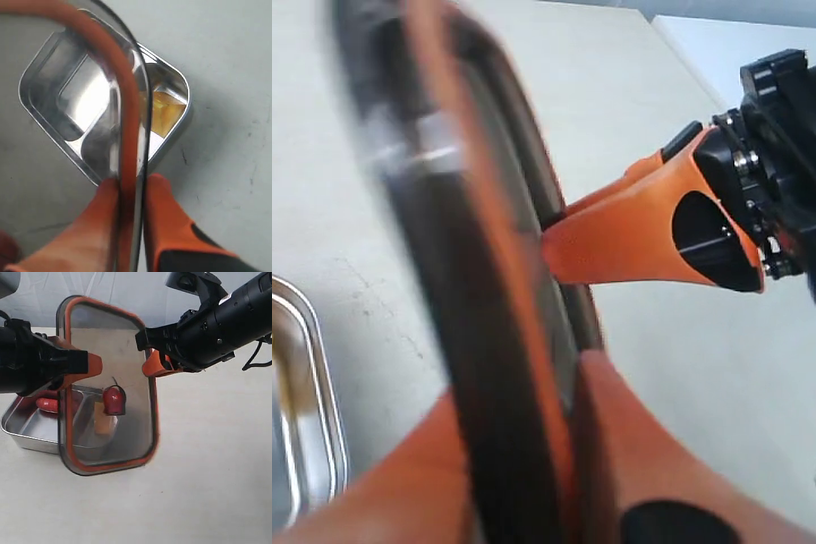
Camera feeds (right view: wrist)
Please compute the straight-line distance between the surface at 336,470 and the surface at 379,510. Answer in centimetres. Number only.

24.3

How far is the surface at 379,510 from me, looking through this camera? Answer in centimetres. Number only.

6.5

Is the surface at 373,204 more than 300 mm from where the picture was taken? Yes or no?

yes

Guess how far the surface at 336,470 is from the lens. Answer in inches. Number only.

11.1

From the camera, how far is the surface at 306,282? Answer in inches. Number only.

15.1

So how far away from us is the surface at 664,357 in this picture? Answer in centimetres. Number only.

51.5

